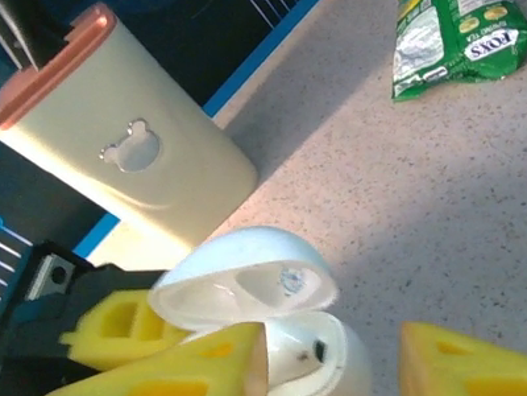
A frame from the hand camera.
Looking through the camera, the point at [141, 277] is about 0.155 m away.
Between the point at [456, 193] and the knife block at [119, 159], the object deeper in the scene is the knife block at [119, 159].
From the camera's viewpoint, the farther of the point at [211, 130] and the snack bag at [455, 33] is the point at [211, 130].
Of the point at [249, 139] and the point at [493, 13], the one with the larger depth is the point at [249, 139].
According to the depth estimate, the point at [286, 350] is 0.108 m from the camera.
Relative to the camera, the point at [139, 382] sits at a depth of 0.074 m.
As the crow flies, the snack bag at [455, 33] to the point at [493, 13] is 0.035 m.
